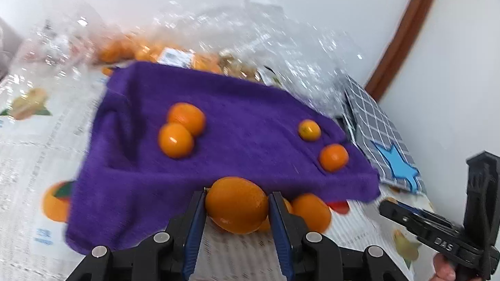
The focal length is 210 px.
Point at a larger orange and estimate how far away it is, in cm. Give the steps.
Pixel: (237, 205)
Edge pixels: (211, 186), (262, 223)
Apparent size = √((262 - 211)² + (223 - 186)²) = 63 px
True size ≈ 3.5 cm
Depth = focal length · true size / apparent size = 210 · 3.5 / 63 = 11.7 cm
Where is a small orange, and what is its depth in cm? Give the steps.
Pixel: (176, 141)
Edge pixels: (158, 141), (193, 141)
Apparent size = 193 - 158 = 35 px
True size ≈ 3.3 cm
Depth = focal length · true size / apparent size = 210 · 3.3 / 35 = 19.8 cm
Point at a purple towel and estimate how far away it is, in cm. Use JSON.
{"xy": [130, 189], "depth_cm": 12.2}
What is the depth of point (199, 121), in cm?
22.0
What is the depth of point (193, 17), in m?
0.362
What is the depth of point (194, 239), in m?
0.087
